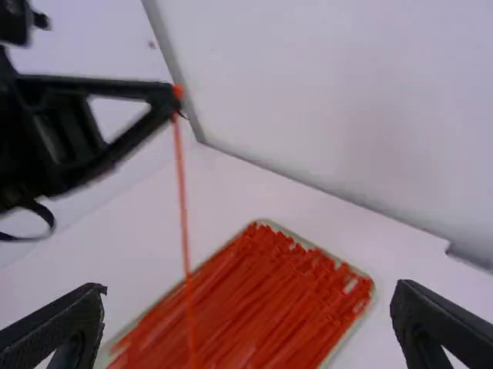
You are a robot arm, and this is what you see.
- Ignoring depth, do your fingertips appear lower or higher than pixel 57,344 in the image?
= Higher
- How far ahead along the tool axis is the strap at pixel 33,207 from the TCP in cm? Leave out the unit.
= 7.2
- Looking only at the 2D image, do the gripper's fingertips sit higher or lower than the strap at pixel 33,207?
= Lower
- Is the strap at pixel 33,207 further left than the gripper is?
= Yep
